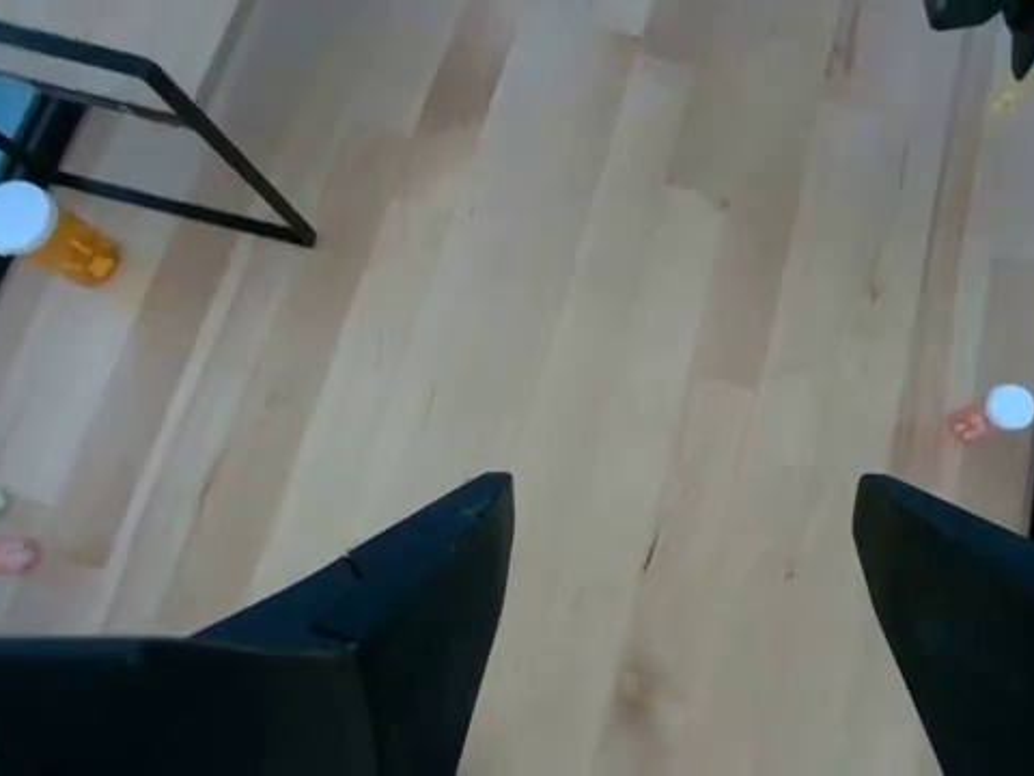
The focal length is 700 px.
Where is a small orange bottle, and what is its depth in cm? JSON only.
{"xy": [29, 227], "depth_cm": 41.5}
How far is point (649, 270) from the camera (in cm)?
48.4
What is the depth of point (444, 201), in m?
0.495
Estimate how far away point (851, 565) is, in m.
0.440
